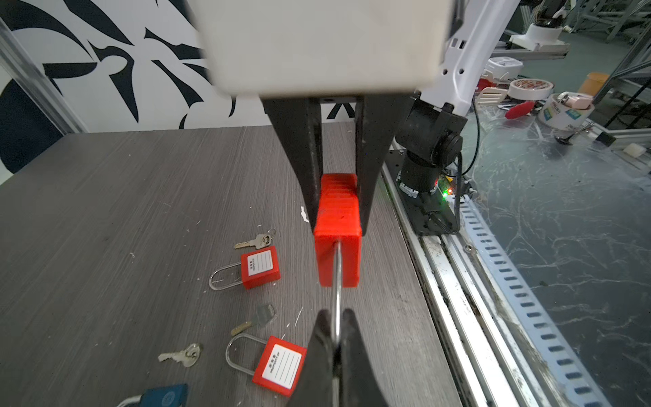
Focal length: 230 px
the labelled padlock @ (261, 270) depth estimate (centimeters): 28.9
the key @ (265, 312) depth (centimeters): 27.2
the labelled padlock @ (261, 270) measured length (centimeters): 9.6
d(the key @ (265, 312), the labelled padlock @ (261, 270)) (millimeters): 47
